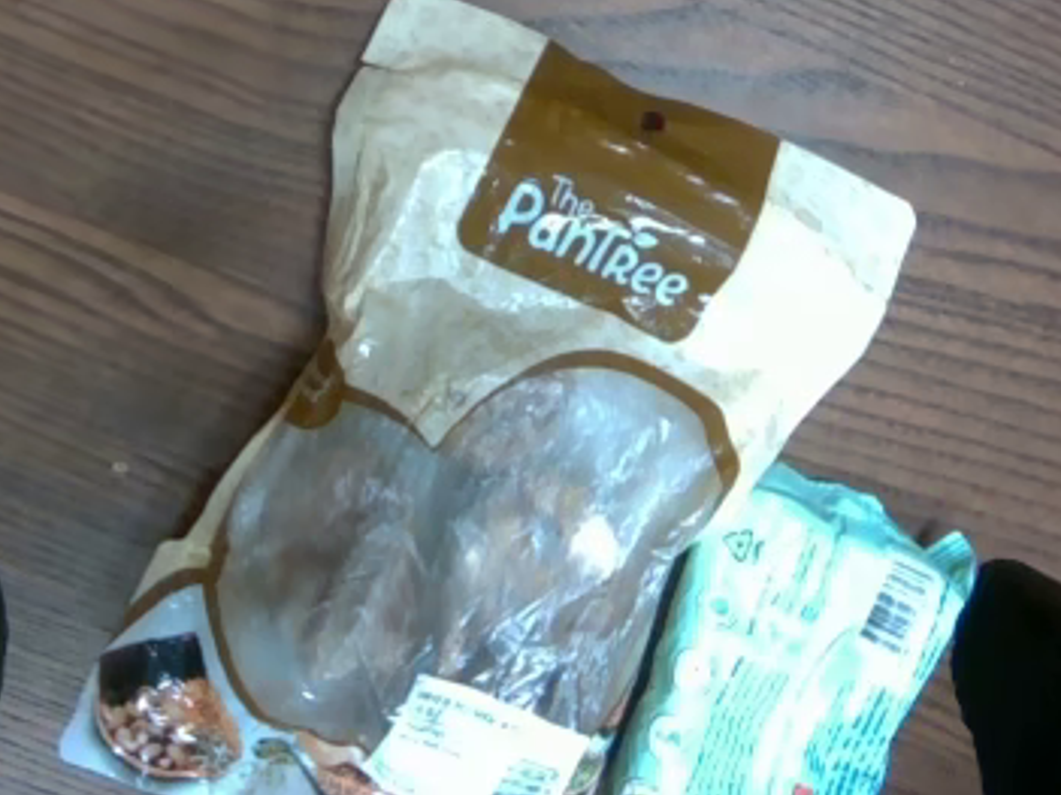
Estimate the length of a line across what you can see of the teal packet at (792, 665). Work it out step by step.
True size ≈ 7.2 cm
Opposite edges: (667, 620), (908, 707)
Size in the image = √((908 - 667)² + (707 - 620)²) = 256 px
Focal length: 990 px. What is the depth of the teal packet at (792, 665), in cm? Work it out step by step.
Depth = focal length × true size / size in the image = 990 × 7.2 / 256 = 27.8 cm
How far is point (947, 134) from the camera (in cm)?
28.8
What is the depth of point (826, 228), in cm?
26.2
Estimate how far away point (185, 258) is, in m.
0.27
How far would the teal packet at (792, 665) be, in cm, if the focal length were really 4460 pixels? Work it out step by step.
Depth = focal length × true size / size in the image = 4460 × 7.2 / 256 = 125.4 cm
